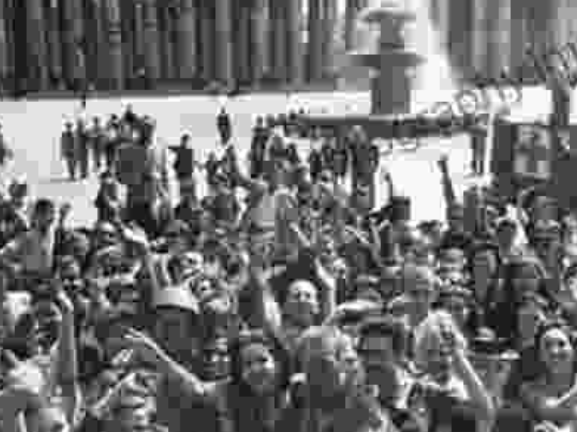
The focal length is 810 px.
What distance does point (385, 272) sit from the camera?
7.66 meters

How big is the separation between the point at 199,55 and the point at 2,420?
68.4m

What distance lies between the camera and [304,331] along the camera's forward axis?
5621mm

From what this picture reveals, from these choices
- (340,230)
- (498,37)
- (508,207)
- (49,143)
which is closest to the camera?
(340,230)

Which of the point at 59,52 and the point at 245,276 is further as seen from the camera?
the point at 59,52

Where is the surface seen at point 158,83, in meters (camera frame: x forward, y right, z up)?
(58.85, -9.50, 9.72)

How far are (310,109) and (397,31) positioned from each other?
639 centimetres

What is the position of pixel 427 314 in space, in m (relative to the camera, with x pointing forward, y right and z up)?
(6.22, 1.06, -0.75)

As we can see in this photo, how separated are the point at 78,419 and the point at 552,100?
1005cm

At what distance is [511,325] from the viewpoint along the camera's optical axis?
6337 mm

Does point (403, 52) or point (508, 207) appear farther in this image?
point (403, 52)

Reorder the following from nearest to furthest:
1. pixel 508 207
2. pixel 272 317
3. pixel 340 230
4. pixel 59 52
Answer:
pixel 272 317, pixel 340 230, pixel 508 207, pixel 59 52

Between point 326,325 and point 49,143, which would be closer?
point 326,325

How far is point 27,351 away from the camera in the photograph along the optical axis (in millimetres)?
5892

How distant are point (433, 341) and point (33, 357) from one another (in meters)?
2.79

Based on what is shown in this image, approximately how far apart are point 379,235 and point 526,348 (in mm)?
3833

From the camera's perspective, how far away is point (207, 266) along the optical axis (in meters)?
7.90

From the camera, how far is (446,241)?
29.0 ft

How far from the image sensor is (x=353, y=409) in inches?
187

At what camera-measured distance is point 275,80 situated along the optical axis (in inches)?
2513

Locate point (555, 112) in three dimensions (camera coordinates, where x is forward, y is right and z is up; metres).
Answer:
(12.77, 4.23, 1.64)

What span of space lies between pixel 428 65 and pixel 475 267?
64713 mm

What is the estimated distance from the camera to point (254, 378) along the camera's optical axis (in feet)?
15.8
